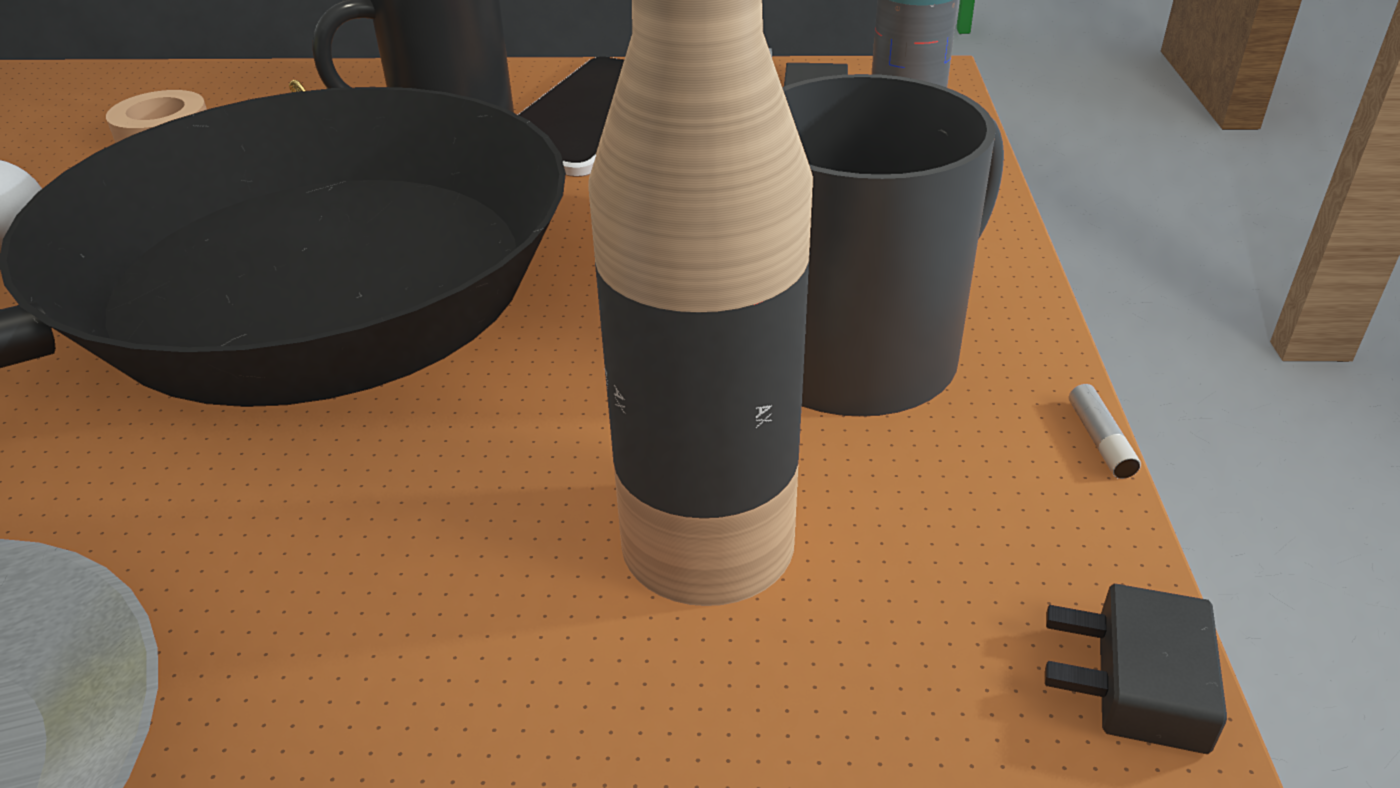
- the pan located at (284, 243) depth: 53.3 cm
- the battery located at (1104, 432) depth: 40.3 cm
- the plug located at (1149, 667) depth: 30.9 cm
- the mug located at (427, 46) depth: 59.2 cm
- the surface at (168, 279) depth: 50.9 cm
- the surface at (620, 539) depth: 37.8 cm
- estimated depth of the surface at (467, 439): 42.1 cm
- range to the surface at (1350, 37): 272.5 cm
